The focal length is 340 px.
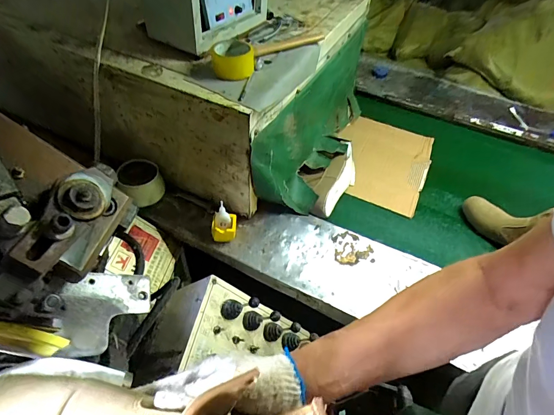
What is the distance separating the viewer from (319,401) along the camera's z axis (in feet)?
0.808

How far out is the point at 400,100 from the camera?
1.416 meters

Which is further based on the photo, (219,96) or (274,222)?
(274,222)

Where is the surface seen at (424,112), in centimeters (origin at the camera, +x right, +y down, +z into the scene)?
(59.6, -38.5, 137.7)

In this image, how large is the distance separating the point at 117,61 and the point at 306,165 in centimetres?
57.0

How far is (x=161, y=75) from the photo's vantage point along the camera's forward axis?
2.480 ft

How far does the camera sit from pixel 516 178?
1227 mm

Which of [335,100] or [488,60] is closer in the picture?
[335,100]

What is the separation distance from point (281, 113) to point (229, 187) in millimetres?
228

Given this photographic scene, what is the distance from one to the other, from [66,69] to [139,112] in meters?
0.226

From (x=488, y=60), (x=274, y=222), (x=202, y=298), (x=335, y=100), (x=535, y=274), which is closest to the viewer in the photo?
(x=535, y=274)

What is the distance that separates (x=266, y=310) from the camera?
0.759 meters

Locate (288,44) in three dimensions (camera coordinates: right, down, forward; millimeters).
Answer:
(29, -423, 880)

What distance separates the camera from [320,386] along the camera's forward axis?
33.8 cm

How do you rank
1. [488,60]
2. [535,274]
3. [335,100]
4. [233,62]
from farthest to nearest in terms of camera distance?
[488,60] → [335,100] → [233,62] → [535,274]

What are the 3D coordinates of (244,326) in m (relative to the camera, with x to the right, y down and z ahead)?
(-0.068, 0.252, 0.718)

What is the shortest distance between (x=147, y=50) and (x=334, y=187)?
2.096 ft

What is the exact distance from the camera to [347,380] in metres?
0.340

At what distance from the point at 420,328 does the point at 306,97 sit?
710mm

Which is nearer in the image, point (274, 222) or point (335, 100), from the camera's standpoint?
point (274, 222)

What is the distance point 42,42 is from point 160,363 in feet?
2.671

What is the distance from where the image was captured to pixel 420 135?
1328 millimetres

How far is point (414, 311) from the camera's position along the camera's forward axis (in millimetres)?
366
